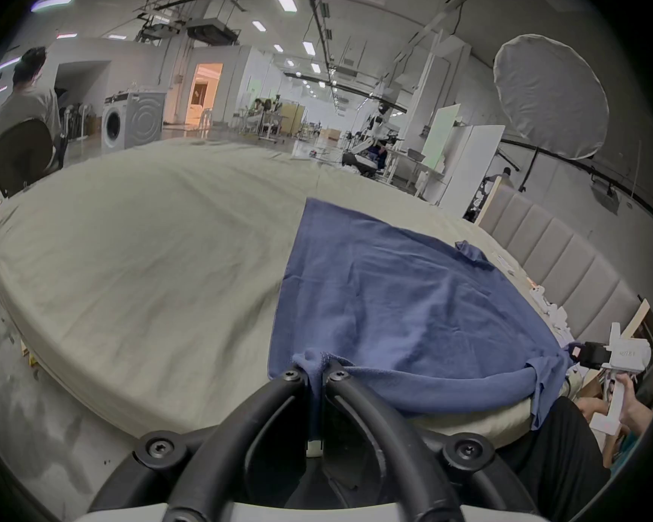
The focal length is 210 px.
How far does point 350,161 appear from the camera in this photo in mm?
3812

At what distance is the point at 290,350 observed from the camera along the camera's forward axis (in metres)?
0.169

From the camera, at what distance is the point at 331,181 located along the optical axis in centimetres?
71.5

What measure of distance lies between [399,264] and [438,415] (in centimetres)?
24.3

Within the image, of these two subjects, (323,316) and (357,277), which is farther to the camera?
(357,277)

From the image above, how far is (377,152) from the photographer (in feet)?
15.980

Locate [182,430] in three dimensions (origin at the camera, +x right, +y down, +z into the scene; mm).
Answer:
(-91, 109, 87)

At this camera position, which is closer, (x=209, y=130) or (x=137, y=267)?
(x=137, y=267)

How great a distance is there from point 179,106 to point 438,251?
8253 mm

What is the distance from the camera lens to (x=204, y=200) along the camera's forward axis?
0.341 meters

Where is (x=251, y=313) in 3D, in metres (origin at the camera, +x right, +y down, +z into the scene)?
(-0.070, 0.049, 0.187)

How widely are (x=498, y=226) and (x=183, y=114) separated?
820.5 cm

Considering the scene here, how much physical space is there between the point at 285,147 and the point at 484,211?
458.8 cm

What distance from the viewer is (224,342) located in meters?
0.154

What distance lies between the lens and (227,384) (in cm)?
12.7

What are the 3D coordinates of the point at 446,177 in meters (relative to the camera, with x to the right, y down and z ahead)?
(2.164, -1.495, 3.301)

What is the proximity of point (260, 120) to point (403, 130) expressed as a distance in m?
4.064

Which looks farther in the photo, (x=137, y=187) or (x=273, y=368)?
(x=137, y=187)

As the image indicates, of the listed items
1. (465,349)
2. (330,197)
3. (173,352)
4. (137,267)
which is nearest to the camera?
(173,352)

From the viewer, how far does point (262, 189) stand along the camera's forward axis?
46.3 cm

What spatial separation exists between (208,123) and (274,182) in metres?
6.693

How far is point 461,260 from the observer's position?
1.591ft

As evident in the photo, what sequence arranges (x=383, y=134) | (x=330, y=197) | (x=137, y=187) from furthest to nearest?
(x=383, y=134), (x=330, y=197), (x=137, y=187)
